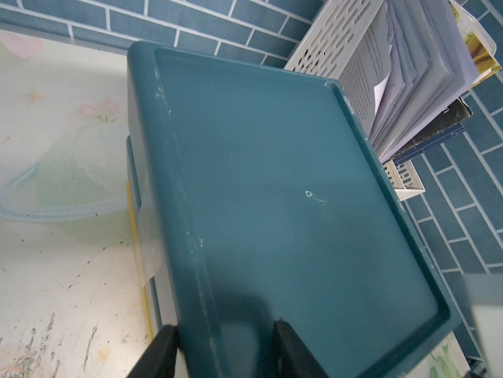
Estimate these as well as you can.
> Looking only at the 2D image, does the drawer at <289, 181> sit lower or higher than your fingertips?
higher
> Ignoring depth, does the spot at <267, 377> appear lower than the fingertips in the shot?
yes
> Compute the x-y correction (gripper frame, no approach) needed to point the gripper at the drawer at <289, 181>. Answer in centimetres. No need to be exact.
right by 4, up by 4
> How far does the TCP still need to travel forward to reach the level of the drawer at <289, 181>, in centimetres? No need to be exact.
6
